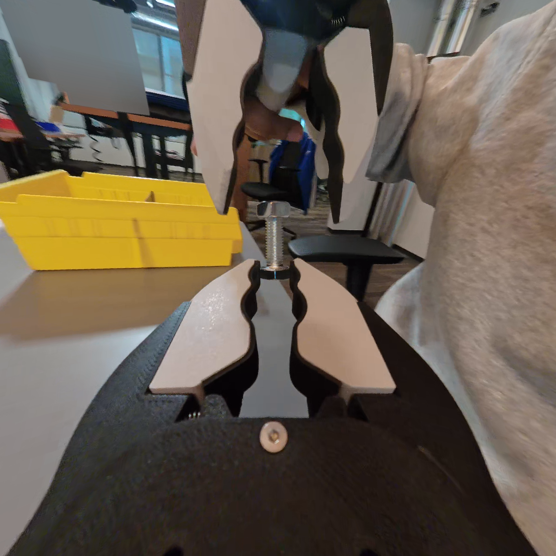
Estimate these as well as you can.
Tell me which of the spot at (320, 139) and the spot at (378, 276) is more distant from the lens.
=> The spot at (378, 276) is further away.
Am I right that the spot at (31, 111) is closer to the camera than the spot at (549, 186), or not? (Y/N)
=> N.
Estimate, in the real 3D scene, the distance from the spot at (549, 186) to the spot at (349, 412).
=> roughly 21.6 cm
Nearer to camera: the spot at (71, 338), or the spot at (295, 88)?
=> Looks like the spot at (295, 88).
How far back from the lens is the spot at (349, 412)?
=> Looks like 6.5 cm.
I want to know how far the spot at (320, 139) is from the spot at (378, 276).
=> 220.2 cm
